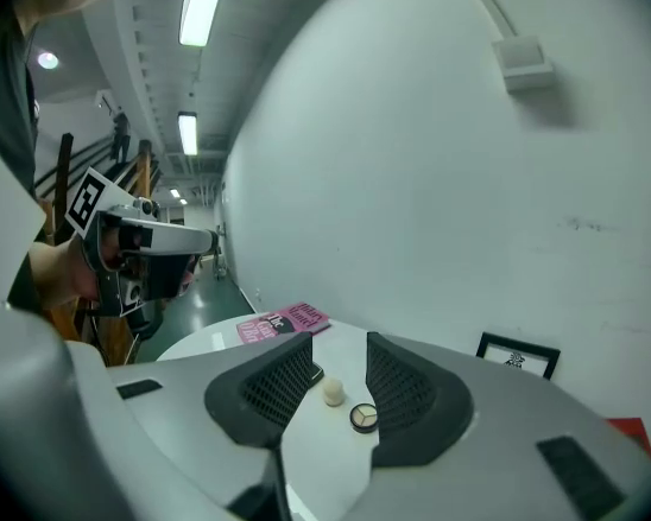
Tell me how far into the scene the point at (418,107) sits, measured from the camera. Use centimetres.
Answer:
27.6 centimetres.
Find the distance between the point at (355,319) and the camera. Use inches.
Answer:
22.4 inches.
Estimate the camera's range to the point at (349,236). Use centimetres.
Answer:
53.4 centimetres.
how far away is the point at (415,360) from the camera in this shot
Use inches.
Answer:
2.9 inches.
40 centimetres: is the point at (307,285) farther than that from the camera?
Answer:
Yes.
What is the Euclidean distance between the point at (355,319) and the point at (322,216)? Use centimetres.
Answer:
37.4 centimetres.
